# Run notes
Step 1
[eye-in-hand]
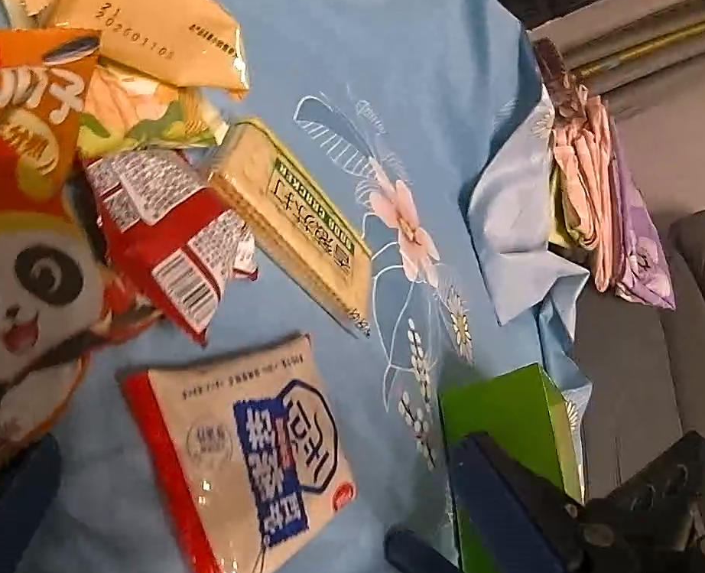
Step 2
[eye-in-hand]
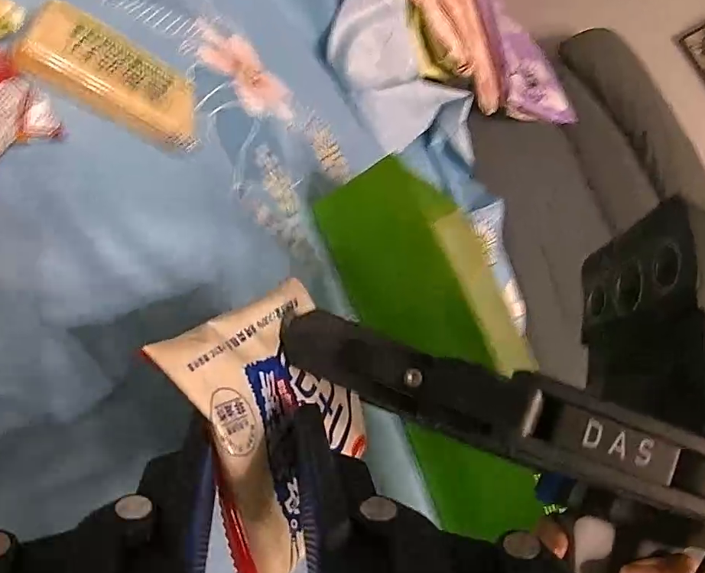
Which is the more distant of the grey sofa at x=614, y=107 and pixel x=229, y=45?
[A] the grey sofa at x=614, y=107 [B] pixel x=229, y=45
A
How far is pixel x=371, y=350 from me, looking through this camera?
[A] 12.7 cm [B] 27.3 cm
A
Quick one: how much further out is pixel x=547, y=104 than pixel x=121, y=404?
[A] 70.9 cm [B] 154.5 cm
A
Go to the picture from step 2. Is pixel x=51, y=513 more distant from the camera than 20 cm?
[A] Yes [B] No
B
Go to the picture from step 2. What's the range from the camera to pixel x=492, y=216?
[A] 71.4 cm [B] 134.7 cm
A
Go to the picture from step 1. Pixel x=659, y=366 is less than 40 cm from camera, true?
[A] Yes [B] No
B
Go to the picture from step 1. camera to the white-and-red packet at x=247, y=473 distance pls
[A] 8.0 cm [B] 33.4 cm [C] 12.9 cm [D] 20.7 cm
C
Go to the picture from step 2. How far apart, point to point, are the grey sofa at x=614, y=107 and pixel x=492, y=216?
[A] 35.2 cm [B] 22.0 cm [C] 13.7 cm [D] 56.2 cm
D
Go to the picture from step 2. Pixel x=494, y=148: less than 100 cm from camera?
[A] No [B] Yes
B
